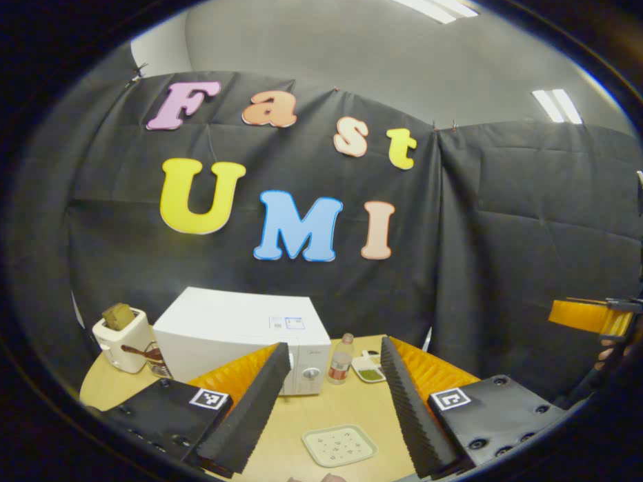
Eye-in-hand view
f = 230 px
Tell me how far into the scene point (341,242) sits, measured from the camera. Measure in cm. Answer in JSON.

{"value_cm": 105.6}

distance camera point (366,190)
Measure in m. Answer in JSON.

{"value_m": 1.089}

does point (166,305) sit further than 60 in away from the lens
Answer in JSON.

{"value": false}

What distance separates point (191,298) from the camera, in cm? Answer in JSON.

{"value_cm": 58.5}

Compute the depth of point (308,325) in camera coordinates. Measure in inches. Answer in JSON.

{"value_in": 22.4}

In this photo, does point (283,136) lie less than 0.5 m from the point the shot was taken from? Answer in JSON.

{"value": false}

